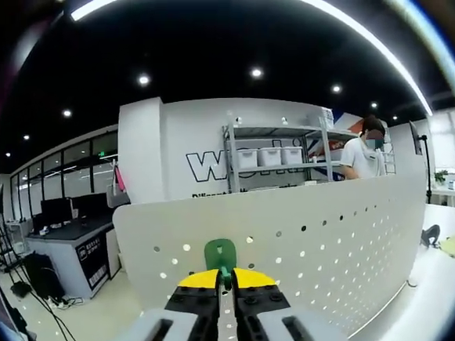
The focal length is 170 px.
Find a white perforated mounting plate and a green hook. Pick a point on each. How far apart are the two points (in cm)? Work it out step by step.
White perforated mounting plate: at (320, 251), depth ≈ 13.9 cm
Green hook: at (221, 255), depth ≈ 12.5 cm
Offset in the image plane ≈ 10.1 cm
Depth offset = 13.9 - 12.5 = 1.4 cm
Straight-line distance = √(offset in the image plane² + depth offset²) = √(10.1² + 1.4²) = 10.2 cm
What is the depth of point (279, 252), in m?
0.13
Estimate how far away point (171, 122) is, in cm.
243.6
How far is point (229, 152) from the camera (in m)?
2.44
